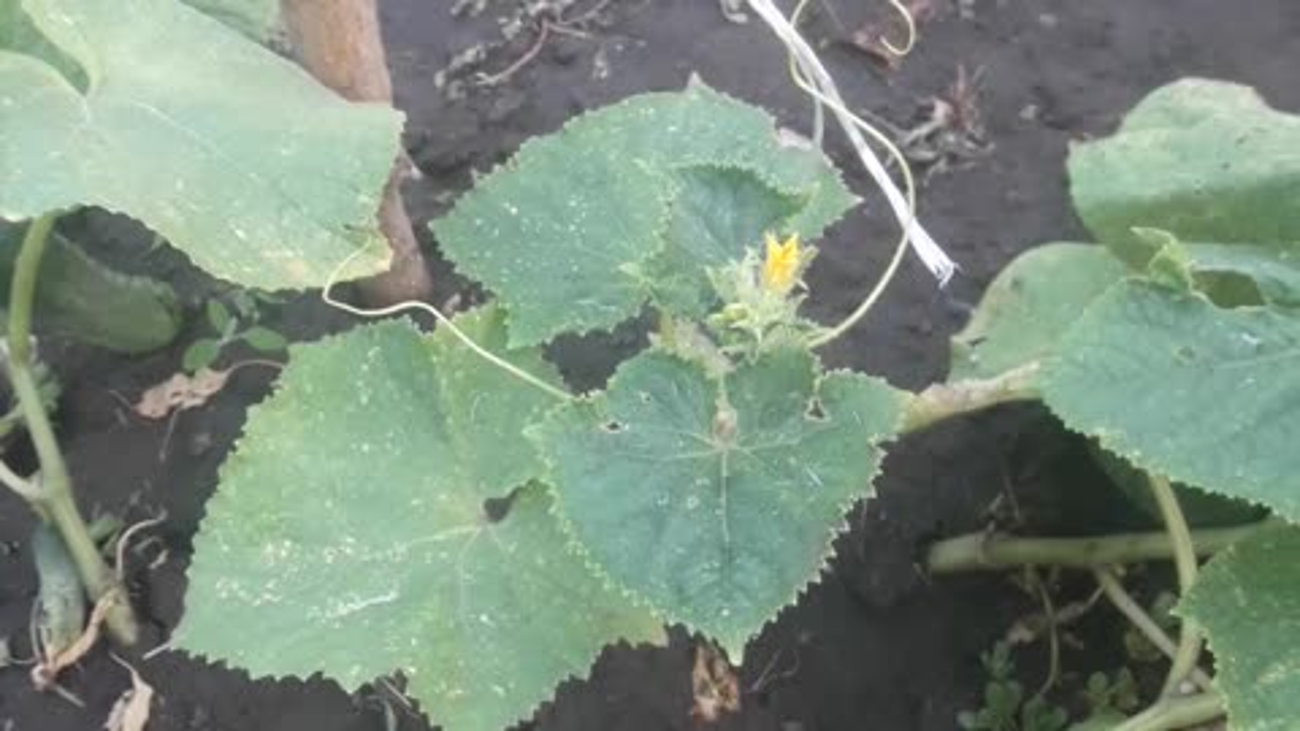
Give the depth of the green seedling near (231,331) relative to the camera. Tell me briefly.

Roughly 1.068 m from the viewpoint.

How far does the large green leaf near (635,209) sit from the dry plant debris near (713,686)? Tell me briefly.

Around 0.195 m.

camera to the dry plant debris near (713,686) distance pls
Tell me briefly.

Roughly 0.994 m from the viewpoint.

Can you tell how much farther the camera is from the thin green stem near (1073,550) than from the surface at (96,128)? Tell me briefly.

Close to 0.140 m.

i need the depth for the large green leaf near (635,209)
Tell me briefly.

About 0.907 m.

